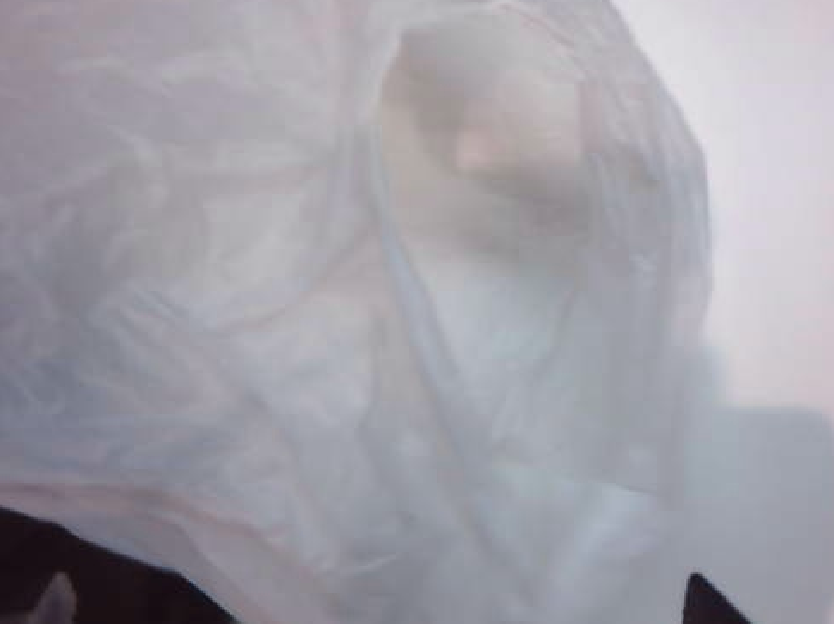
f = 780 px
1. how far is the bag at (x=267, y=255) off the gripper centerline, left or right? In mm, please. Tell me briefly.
44 millimeters left.
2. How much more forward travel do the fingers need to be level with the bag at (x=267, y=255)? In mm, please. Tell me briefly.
127 millimeters forward.
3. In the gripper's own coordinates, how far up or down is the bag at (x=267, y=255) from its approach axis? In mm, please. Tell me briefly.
Go 24 millimeters down.
